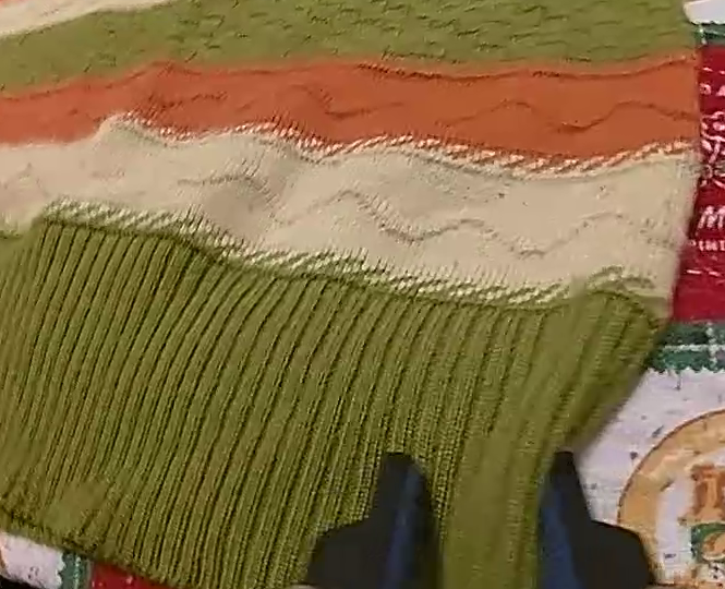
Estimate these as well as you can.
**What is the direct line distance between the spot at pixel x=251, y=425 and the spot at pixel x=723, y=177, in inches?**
Best guess: 4.9 inches.

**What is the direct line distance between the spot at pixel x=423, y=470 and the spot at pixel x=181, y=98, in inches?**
Best guess: 5.6 inches.

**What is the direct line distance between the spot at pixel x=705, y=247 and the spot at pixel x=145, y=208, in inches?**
Best guess: 5.6 inches.

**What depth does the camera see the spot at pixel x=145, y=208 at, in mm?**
Roughly 175 millimeters from the viewpoint.

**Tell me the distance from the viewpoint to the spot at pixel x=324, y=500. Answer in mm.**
Depth: 124 millimeters.

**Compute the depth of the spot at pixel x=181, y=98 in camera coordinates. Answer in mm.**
Approximately 201 millimeters.

